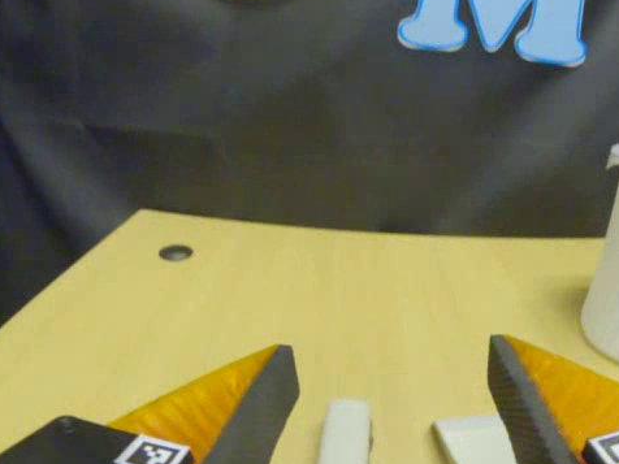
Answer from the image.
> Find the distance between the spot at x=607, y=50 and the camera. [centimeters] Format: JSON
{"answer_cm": 52.9}
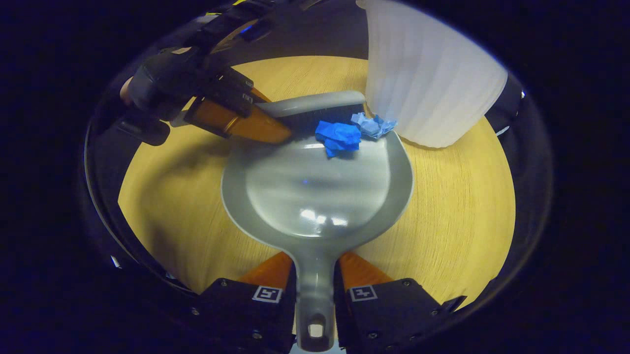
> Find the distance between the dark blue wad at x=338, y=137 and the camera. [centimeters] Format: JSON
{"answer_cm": 15.3}
